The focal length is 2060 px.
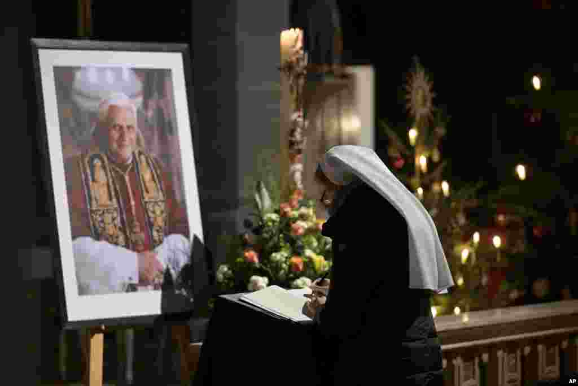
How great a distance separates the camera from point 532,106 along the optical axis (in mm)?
13665

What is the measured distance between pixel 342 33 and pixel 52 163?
8569 millimetres

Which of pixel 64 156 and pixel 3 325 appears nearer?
pixel 64 156

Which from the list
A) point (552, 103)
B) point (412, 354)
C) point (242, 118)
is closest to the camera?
point (412, 354)

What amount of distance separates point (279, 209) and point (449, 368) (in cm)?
123

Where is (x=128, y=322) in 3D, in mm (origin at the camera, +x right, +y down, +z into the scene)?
(-661, 536, 8523)

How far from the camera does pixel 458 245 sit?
12.9 meters

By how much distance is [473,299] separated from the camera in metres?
12.8

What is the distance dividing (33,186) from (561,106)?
13.0 feet

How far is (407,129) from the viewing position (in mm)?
16601

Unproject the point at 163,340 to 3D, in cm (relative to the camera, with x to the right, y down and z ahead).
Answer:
(-71, 84, 1176)

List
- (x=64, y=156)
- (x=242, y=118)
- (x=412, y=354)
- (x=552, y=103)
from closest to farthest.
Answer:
(x=412, y=354)
(x=64, y=156)
(x=242, y=118)
(x=552, y=103)

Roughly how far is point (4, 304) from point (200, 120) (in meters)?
1.42

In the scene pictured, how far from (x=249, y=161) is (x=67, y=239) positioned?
1929 mm

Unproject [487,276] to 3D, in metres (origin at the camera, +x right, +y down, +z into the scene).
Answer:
(1.31, 0.54, 13.53)

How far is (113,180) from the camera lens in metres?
8.70

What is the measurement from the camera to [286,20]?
33.9 feet

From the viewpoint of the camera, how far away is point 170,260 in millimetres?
8822

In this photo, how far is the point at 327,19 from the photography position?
14.3m

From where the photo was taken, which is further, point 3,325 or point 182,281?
point 3,325

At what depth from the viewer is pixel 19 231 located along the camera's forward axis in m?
10.9

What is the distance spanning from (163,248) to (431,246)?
2763 mm
